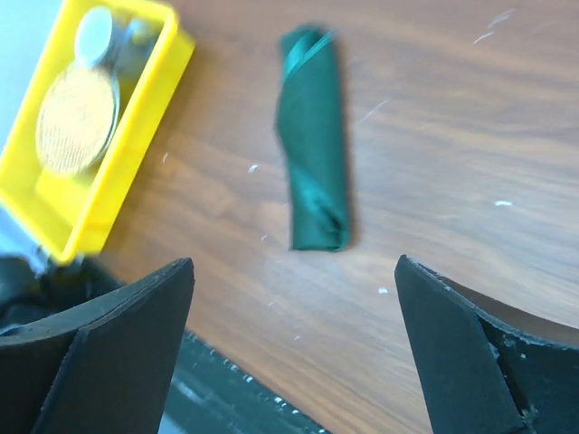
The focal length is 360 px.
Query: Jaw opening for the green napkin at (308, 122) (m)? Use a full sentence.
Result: The real width of the green napkin at (308, 122) is roughly 0.070 meters.
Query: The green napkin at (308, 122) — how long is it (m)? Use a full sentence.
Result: In the real world, the longest dimension of the green napkin at (308, 122) is about 0.255 meters.
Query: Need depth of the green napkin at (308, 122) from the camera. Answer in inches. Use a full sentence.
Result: The green napkin at (308, 122) appears at a camera distance of 14.9 inches.
